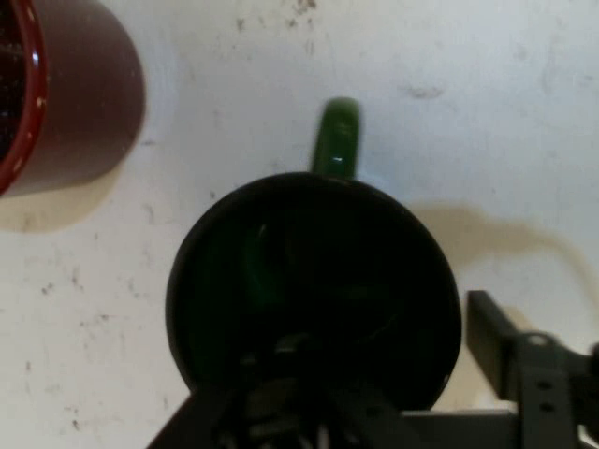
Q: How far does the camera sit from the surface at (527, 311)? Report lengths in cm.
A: 23.4 cm
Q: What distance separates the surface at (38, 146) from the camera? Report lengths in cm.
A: 16.9 cm
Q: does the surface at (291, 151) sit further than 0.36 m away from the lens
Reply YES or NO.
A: NO
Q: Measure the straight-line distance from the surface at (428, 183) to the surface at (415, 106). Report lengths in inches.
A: 1.3 in
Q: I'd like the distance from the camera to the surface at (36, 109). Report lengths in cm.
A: 16.3 cm
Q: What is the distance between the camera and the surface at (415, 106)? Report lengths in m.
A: 0.228 m
